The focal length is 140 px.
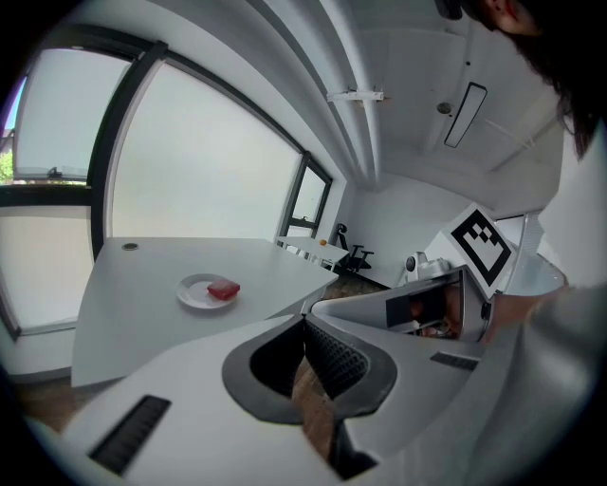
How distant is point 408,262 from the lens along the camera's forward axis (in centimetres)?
14.7

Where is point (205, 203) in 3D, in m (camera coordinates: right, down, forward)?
(-0.733, -0.296, 0.920)

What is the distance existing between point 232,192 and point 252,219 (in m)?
0.336

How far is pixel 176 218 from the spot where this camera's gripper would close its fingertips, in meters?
1.093

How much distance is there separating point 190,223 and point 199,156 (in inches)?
19.13

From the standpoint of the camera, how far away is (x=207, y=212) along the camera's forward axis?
946mm

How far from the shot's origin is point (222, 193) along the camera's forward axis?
3.364 ft

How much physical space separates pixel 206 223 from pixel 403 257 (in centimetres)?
333.0

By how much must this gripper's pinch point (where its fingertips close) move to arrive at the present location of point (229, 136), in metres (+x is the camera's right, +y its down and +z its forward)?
(-0.560, -0.853, 0.739)

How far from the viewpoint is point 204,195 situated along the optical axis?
0.900 meters

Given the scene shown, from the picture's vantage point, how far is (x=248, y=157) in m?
1.068

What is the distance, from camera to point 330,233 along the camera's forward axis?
2.372 meters

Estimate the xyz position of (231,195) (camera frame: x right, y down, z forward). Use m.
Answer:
(-0.611, -0.410, 1.103)

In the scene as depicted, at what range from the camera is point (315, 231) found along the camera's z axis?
2.465 meters

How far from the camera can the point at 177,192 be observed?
0.731 metres

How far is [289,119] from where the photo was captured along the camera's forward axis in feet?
2.785

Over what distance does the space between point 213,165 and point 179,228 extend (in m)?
0.524

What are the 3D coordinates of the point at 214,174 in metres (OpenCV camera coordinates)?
(-0.682, -0.530, 0.929)

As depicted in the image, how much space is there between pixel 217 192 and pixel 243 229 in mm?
408

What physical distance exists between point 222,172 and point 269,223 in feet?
2.405
